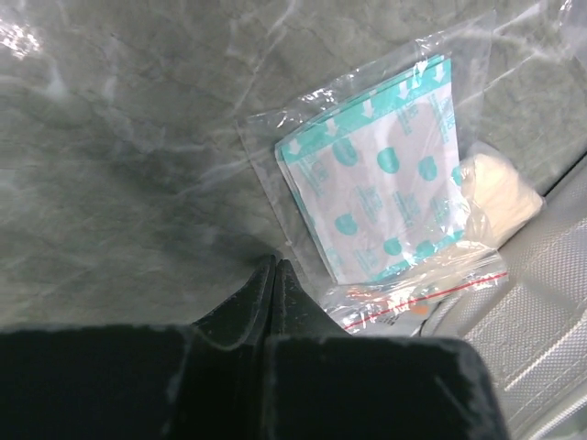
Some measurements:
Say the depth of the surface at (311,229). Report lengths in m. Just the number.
0.147
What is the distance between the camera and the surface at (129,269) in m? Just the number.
0.125
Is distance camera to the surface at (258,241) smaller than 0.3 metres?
Yes.
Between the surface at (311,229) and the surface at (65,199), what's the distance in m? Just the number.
0.086
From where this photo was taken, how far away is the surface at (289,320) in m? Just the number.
0.083
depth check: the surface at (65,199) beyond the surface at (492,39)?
No.
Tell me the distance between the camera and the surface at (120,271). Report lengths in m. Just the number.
0.124
